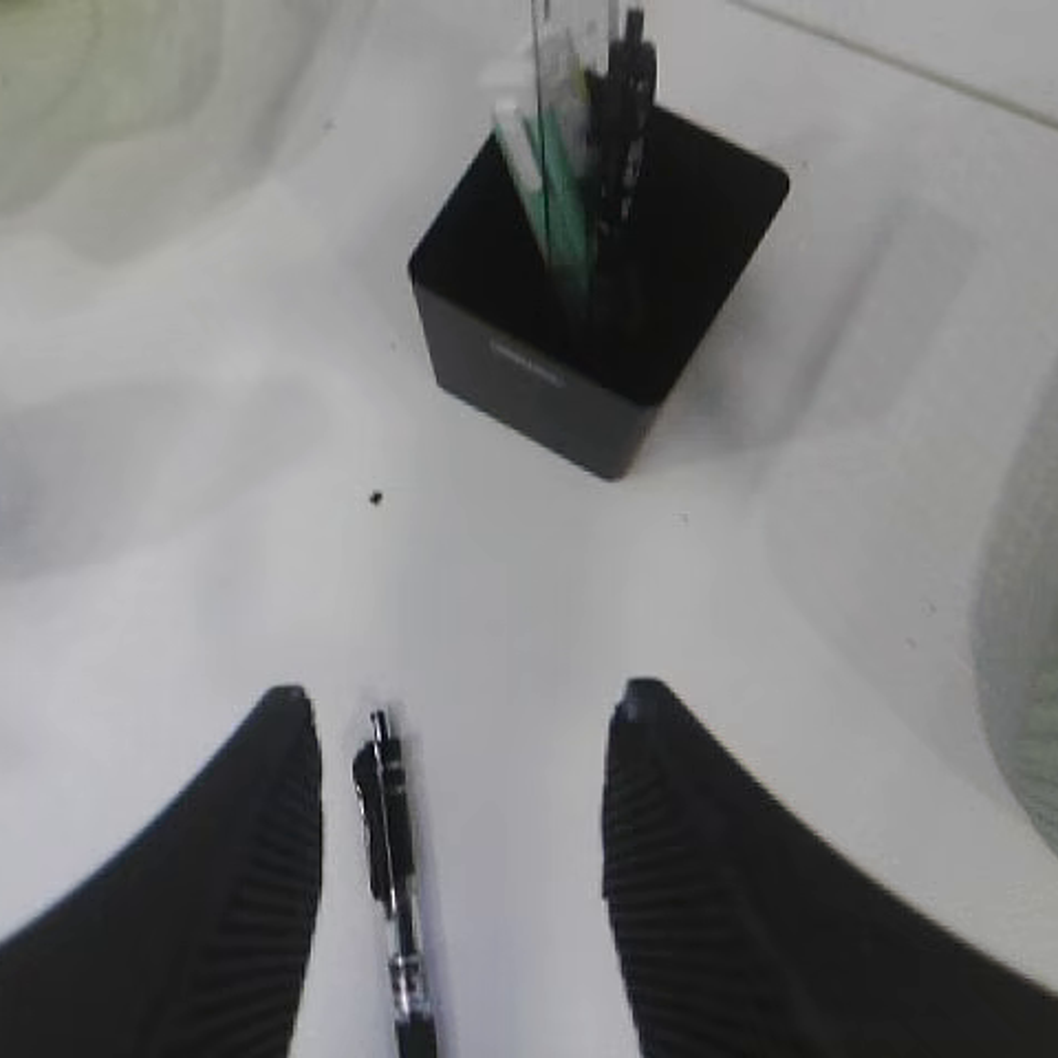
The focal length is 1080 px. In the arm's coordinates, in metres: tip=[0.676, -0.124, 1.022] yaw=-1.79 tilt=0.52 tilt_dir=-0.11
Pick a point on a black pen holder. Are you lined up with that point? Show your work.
Black pen holder: at (585, 395)
Going straight down, the gripper lands at: (484, 627)
Offset right in the image ≈ 0.027 m
Offset up in the image ≈ 0.062 m
Image right, in the arm's axes = (cos(yaw), sin(yaw)) = (cos(-1.79), sin(-1.79)) = (-0.217, -0.976)
Image up, in the arm's axes = (-sin(yaw), cos(yaw)) = (0.976, -0.217)
Move = offset right × image right + offset up × image up = 0.027 × (-0.217, -0.976) + 0.062 × (0.976, -0.217) = (0.055, -0.040) m
New position = tip + move = (0.676, -0.124) + (0.055, -0.040) = (0.731, -0.164) m
Length of the move = √(0.055² + (-0.040)²) = 0.068 m
Lined up (within 0.02 m)? 0.068 ≥ 0.02, so no
